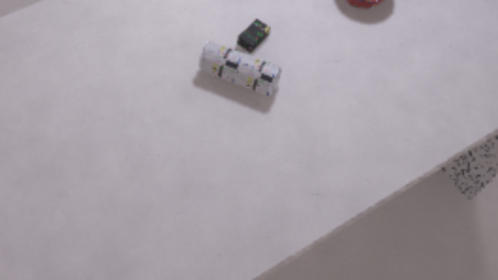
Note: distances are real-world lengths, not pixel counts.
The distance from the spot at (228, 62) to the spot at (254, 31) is 0.105 m.
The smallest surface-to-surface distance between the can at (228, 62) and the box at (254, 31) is 0.029 m.
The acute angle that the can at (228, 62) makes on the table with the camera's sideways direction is 23°.
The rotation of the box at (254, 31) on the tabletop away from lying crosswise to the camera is 52°.
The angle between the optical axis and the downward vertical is 28°.
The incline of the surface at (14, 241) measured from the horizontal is 0°.
